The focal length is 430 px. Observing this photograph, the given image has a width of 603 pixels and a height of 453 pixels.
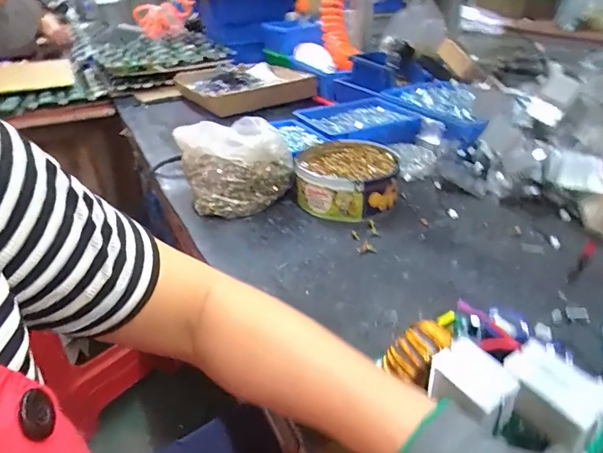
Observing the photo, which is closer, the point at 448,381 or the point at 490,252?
the point at 448,381

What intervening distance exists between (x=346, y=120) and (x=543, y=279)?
47.8 centimetres

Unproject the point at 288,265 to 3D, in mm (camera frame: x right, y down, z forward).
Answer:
(-14, 45, 501)

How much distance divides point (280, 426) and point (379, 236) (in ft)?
0.84

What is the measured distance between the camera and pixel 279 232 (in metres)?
0.57

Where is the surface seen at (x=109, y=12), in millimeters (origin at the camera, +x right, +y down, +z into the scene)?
(-1013, -1130, 2335)

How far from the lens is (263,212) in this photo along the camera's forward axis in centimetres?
60.6

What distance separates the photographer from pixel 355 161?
25.07 inches

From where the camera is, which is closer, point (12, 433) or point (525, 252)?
point (12, 433)

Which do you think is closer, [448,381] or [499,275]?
[448,381]

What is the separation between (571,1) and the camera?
78.70 inches

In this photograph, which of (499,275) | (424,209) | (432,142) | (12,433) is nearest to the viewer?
(12,433)

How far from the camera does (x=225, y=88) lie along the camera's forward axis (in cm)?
106.3

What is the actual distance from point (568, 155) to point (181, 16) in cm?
151.9

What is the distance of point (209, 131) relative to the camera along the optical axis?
57.5 centimetres

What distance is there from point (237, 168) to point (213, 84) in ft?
1.88

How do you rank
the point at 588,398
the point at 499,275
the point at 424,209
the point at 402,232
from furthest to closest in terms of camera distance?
1. the point at 424,209
2. the point at 402,232
3. the point at 499,275
4. the point at 588,398

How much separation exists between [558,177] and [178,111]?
86.7cm

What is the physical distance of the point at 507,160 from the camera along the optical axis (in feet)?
2.01

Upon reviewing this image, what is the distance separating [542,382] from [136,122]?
3.008 feet

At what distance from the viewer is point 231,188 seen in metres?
0.59

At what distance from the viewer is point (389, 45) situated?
3.072 ft

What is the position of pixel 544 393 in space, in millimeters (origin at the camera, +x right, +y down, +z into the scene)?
(150, 102, 257)
